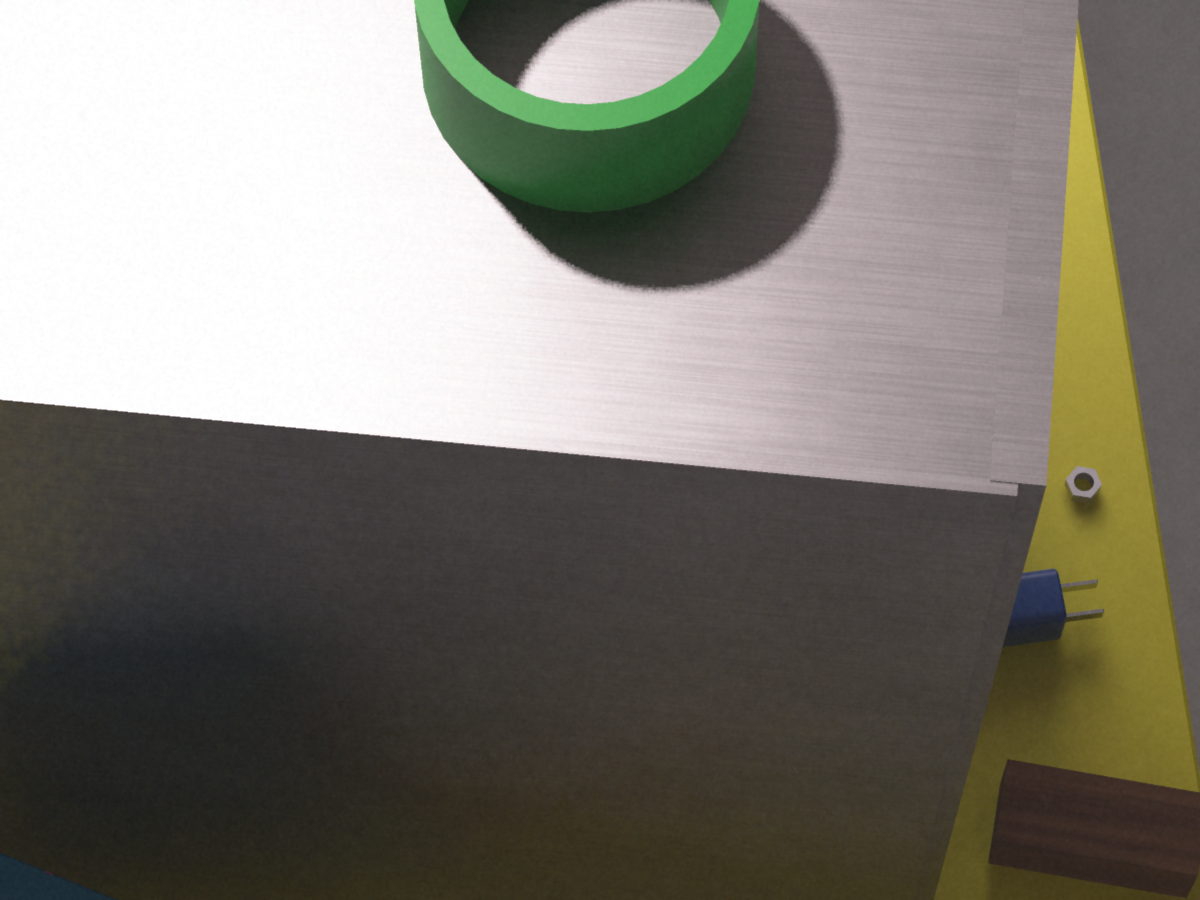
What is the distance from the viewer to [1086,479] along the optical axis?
1576mm

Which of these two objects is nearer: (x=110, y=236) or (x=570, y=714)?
(x=110, y=236)

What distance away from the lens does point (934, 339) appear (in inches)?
39.80

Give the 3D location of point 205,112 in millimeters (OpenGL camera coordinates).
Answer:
(-107, 92, -1038)

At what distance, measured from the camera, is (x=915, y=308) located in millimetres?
1014

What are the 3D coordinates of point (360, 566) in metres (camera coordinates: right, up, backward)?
(-0.069, -0.033, -1.096)

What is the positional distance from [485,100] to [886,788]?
344 mm

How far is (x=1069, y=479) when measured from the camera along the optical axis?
1.569 metres

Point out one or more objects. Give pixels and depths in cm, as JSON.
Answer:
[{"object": "block", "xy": [1097, 829], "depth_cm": 148.6}]

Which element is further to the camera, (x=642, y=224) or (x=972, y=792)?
(x=972, y=792)

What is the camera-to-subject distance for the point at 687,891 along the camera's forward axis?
137.5 centimetres

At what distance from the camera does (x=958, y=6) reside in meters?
1.049

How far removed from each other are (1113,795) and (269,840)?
34.1cm

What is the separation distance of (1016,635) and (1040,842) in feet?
0.303

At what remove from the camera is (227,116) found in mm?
1037

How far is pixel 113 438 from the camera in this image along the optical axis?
1.024m

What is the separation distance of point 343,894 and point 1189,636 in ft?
3.143

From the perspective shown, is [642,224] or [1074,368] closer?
[642,224]
